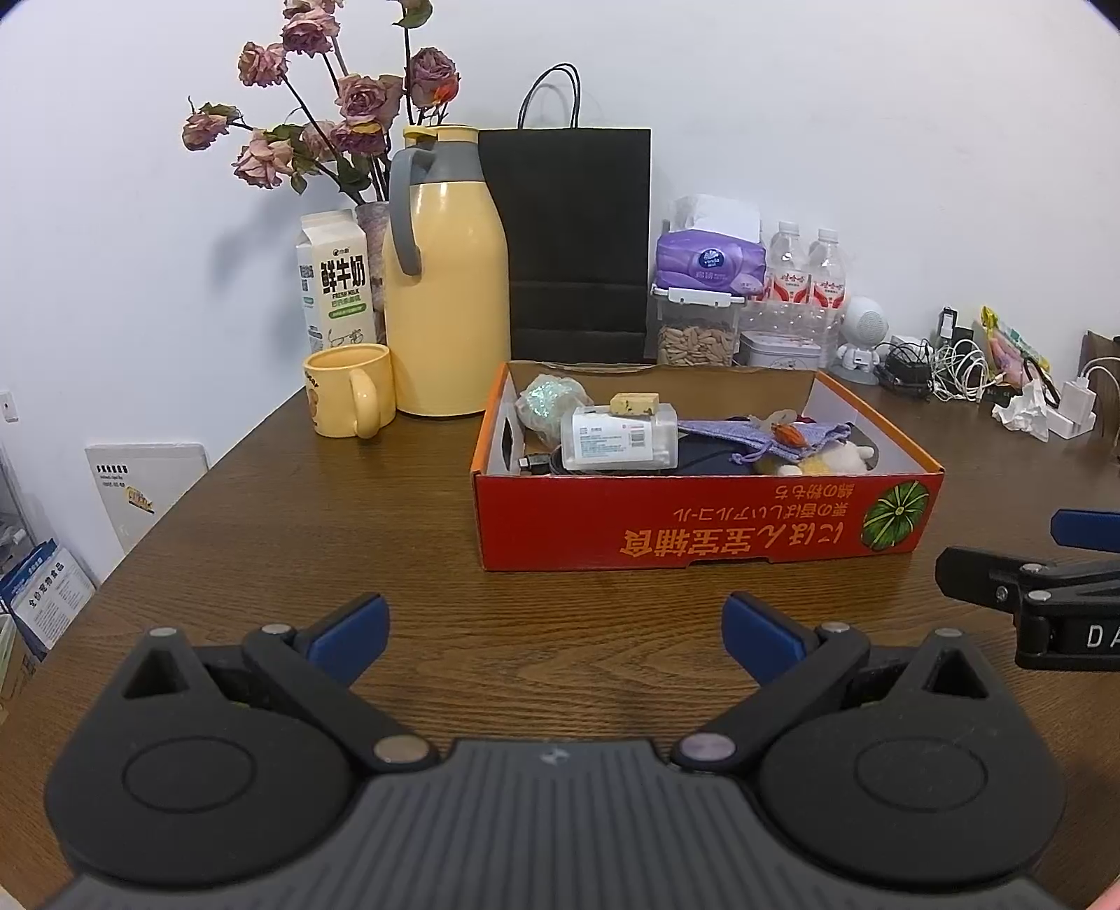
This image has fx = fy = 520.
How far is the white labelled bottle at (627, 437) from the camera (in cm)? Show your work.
True size ≈ 8.2 cm
Edges: (561, 440), (678, 436)
Size in the image = sqrt((678 - 561)^2 + (440 - 436)^2) = 117 px
Depth = focal length * true size / size in the image = 520 * 8.2 / 117 = 36.4 cm
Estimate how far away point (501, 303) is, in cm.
54.0
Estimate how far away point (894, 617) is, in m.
0.274
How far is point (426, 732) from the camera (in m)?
0.218
